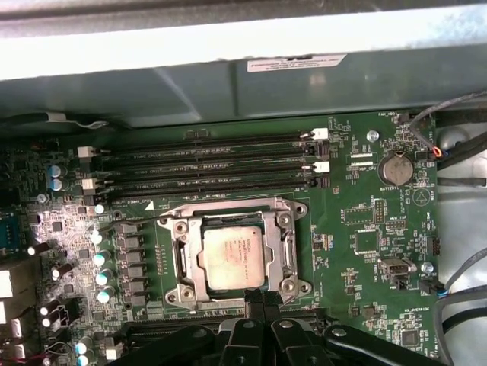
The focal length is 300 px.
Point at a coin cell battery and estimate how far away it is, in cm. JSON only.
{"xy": [394, 169], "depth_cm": 19.9}
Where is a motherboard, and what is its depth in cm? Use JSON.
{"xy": [358, 259], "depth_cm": 21.1}
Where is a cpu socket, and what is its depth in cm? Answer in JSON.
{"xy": [283, 221], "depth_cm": 20.2}
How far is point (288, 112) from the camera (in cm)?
18.8
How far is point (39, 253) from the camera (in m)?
0.209
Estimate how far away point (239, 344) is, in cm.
9.4
